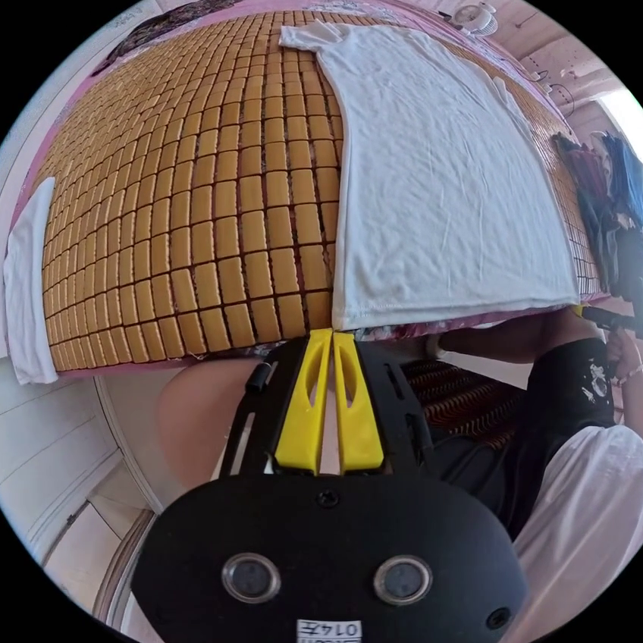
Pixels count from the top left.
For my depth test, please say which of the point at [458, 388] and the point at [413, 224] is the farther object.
the point at [458, 388]
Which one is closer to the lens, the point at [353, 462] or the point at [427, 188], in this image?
the point at [353, 462]
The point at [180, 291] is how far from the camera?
20.0 centimeters
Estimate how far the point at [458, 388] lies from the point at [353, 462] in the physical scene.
65.2 centimeters
